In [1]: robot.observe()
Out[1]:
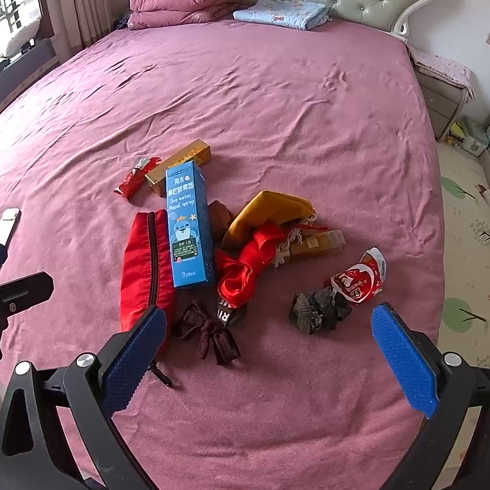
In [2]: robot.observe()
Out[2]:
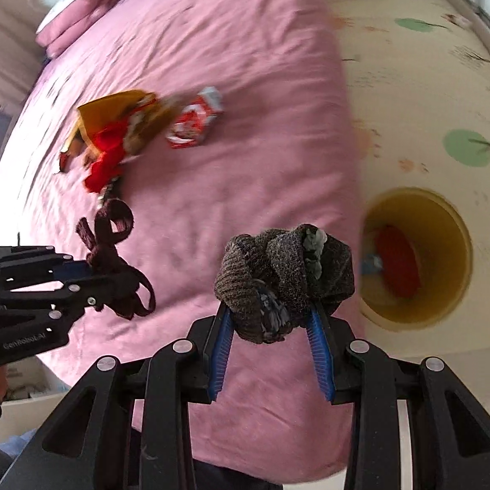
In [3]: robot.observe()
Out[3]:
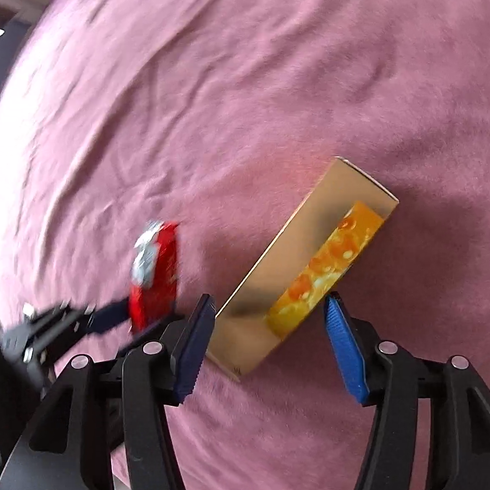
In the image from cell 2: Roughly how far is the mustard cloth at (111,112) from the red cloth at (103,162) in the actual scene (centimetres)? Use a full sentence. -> The distance separating the mustard cloth at (111,112) and the red cloth at (103,162) is roughly 7.9 cm.
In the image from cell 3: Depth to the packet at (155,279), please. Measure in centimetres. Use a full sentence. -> The estimated depth of the packet at (155,279) from the camera is 14.8 cm.
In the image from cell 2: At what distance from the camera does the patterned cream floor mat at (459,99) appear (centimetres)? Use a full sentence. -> The patterned cream floor mat at (459,99) appears at a camera distance of 69.9 cm.
